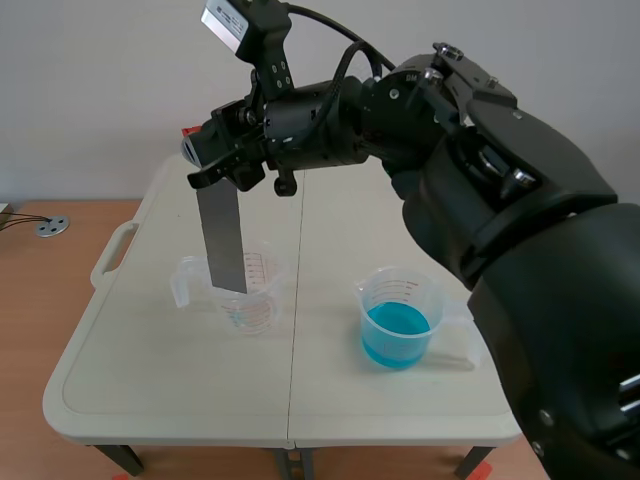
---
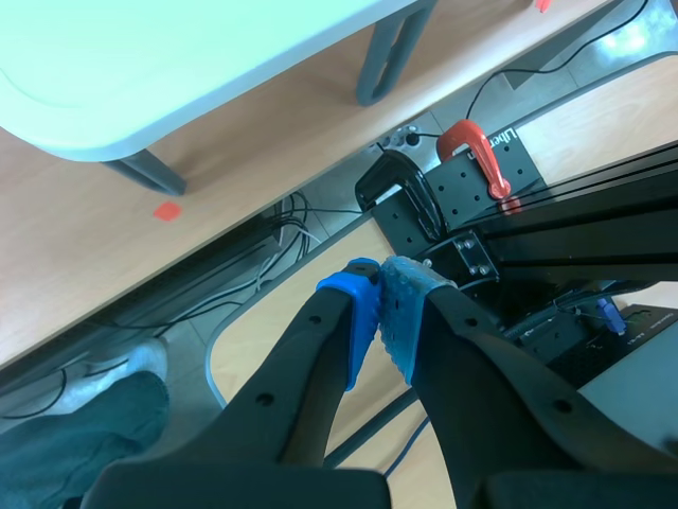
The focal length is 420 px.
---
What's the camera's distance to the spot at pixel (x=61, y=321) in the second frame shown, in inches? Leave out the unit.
17

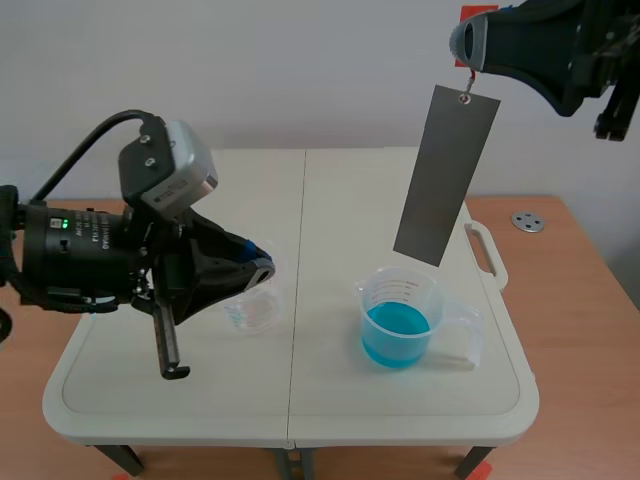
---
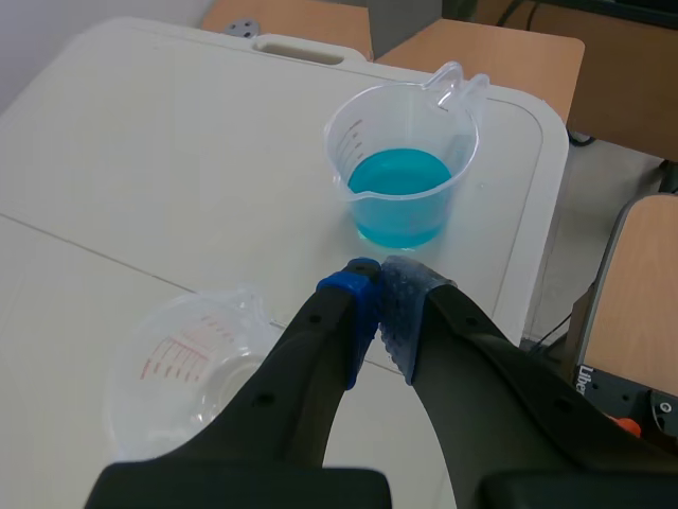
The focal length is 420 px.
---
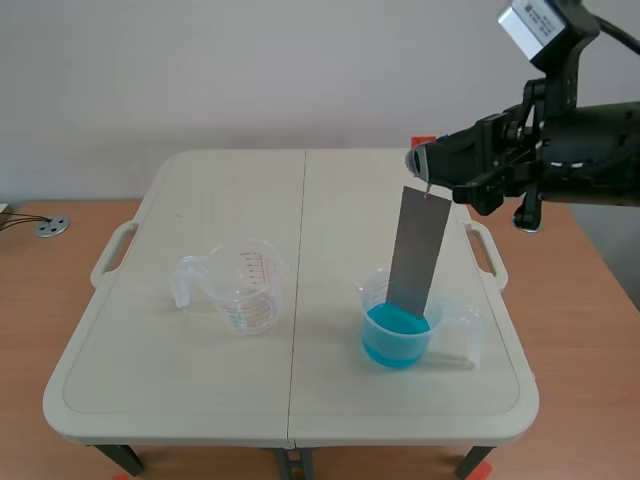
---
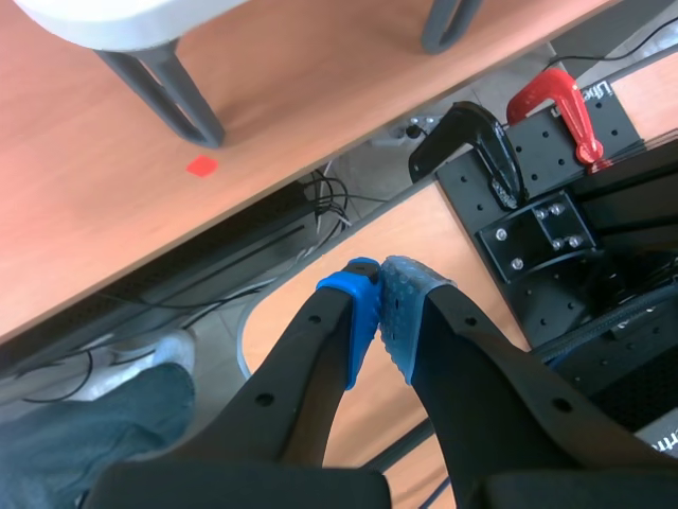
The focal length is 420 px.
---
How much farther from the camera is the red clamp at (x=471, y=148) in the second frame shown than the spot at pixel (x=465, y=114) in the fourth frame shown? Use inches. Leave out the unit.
8

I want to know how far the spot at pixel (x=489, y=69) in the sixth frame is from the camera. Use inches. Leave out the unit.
17

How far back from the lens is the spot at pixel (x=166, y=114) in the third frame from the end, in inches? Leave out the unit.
16

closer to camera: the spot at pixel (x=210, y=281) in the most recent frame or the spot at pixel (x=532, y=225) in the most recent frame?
spot at pixel (x=532, y=225) in the most recent frame

